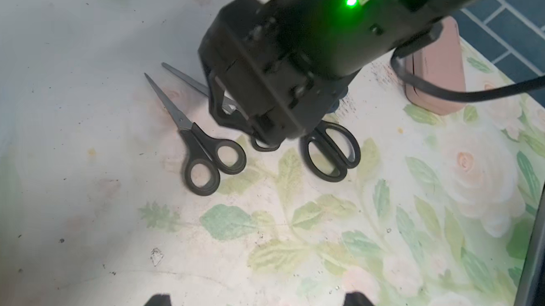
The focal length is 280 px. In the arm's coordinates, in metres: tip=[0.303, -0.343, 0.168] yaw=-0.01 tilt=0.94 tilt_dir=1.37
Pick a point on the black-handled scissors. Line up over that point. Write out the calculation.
Black-handled scissors: pixel (335, 157)
Where the gripper would land: (210, 286)
Error right in the image: about 0.122 m
Error up in the image: about 0.112 m
Image right, in the arm's axes = (cos(yaw), sin(yaw)) = (cos(-0.01), sin(-0.01)) = (1.000, -0.010)
Image up, in the arm's axes = (-sin(yaw), cos(yaw)) = (0.010, 1.000)
Move = error right * image right + error up * image up = 0.122 * (1.000, -0.010) + 0.112 * (0.010, 1.000) = (0.123, 0.111) m
Target = tip + move = (0.303, -0.343) + (0.123, 0.111) = (0.426, -0.232) m
Distance to move = sqrt(0.123^2 + 0.111^2) = 0.166 m
Lined up already (within 0.02 m)? 0.166 >= 0.02, so no
